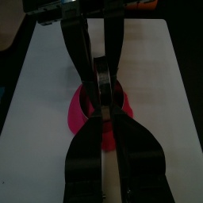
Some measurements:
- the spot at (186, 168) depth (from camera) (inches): 6
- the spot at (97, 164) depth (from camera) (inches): 3
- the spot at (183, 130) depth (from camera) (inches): 6
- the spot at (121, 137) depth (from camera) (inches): 4
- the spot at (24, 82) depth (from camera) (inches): 7
